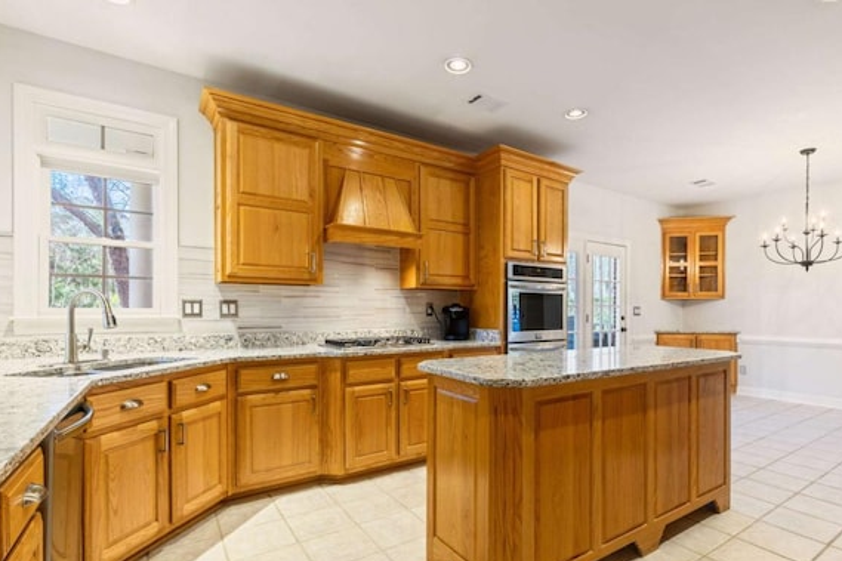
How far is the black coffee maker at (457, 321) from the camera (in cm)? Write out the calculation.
Edge pixels: (455, 302), (455, 341)
True size ~ 33.1 cm
Size in the image = 341 - 302 = 39 px
Focal length ~ 440 px
Distance from the camera = focal length * true size / size in the image = 440 * 33.1 / 39 = 373.4 cm
